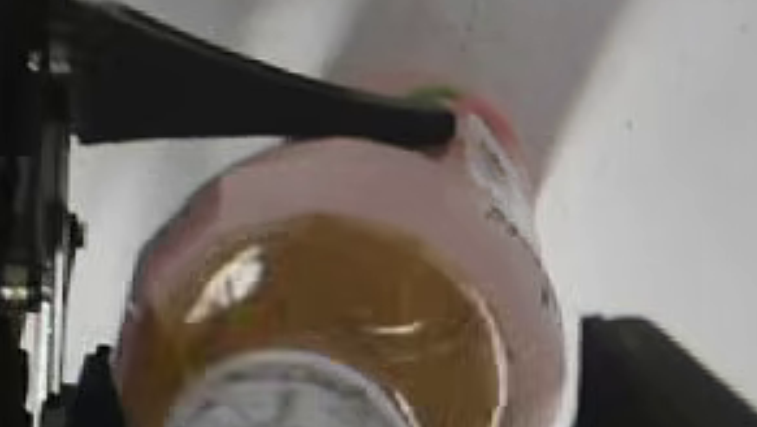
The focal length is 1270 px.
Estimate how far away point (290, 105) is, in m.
0.223
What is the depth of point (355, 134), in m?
0.223
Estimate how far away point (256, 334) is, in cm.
16.1
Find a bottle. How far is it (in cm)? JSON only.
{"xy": [396, 399], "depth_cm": 13.8}
